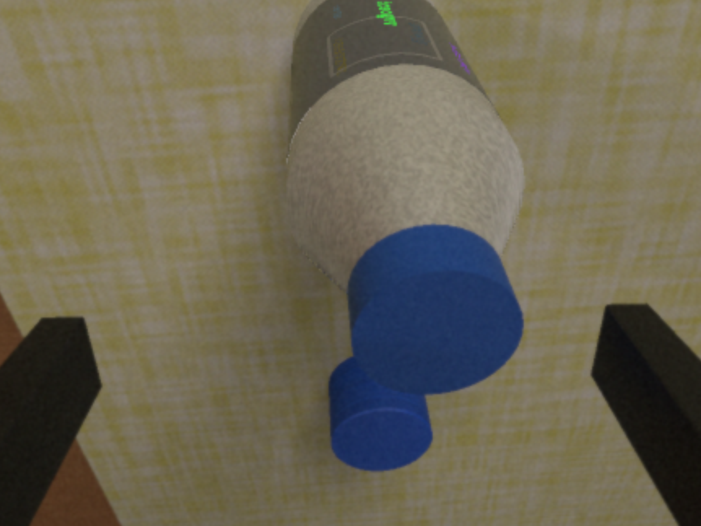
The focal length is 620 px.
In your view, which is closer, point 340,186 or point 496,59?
point 340,186

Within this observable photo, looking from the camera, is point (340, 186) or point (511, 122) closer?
point (340, 186)

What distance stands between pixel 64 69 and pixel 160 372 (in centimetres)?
15.6

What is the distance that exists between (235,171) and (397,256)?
15.4 centimetres

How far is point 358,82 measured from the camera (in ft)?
0.436

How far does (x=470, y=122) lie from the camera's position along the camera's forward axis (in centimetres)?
12.5

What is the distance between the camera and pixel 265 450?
35.6cm

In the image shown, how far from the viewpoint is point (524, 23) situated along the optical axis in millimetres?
216

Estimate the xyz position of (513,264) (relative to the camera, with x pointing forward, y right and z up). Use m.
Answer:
(0.282, 0.074, -0.001)

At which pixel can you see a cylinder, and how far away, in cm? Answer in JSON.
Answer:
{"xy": [374, 420], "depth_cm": 28.6}

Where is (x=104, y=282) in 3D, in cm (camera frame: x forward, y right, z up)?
(27.4, -11.0, -0.9)

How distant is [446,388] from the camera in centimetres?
11.6

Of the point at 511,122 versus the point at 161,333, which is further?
the point at 161,333

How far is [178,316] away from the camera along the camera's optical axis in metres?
0.289

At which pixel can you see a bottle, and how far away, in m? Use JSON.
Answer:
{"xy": [402, 184], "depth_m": 0.115}

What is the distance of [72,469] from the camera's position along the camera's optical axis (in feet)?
5.537

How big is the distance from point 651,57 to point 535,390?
0.597ft

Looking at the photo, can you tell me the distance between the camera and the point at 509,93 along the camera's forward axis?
23.1cm

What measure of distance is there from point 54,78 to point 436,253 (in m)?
0.177
